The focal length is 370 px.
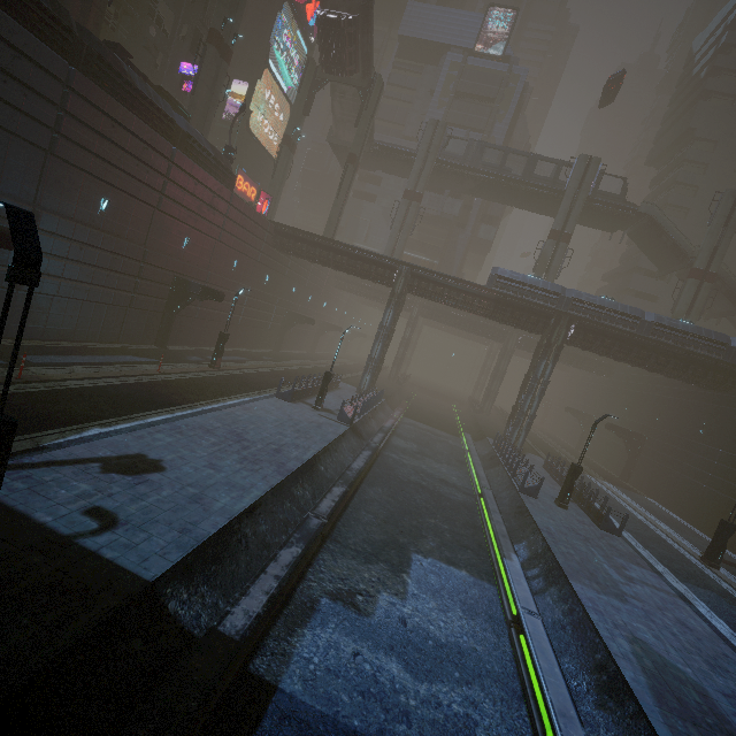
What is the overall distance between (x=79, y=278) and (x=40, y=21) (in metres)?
10.1

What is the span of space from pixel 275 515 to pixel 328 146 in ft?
235

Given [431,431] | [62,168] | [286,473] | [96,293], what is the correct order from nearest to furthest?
[286,473]
[62,168]
[96,293]
[431,431]

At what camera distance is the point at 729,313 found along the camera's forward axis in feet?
129

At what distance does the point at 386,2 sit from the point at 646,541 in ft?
291

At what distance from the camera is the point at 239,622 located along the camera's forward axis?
6.97 meters

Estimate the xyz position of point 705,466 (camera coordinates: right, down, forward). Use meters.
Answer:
(25.22, 7.35, 27.50)

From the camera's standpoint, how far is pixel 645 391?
38.6 metres

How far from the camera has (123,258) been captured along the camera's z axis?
20.6 meters

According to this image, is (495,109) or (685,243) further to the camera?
(495,109)

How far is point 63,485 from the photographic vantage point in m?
8.45

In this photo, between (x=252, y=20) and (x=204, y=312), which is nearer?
(x=204, y=312)

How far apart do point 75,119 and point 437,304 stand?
3939 centimetres

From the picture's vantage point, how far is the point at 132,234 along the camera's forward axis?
813 inches

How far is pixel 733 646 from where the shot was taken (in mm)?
11680

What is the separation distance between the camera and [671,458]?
31344 millimetres

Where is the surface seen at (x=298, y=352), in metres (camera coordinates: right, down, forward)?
(-9.18, -2.05, 48.53)

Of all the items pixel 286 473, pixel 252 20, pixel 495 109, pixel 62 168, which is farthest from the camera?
pixel 495 109

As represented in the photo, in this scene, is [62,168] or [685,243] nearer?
[62,168]

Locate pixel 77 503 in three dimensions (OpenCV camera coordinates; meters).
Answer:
(-6.36, 2.96, 8.06)

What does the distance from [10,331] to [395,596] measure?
19.7 meters

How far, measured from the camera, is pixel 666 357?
2827cm

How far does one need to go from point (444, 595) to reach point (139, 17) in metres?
41.6
